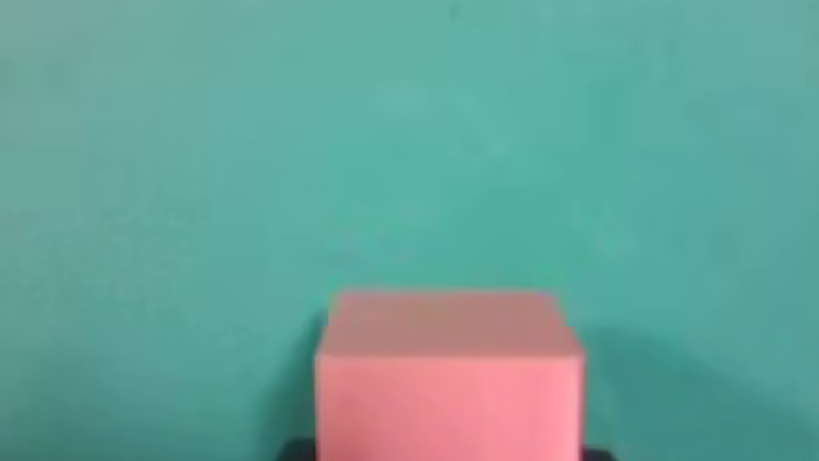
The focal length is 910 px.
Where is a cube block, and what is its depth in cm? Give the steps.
Location: (450, 391)
Opposite edges: (318, 447), (581, 447)
Size in the image = 581 − 318 = 263 px
True size ≈ 3.3 cm
Depth = focal length × true size / size in the image = 910 × 3.3 / 263 = 11.4 cm
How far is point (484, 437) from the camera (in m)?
0.111
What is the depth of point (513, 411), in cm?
11.2
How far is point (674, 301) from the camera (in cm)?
14.5
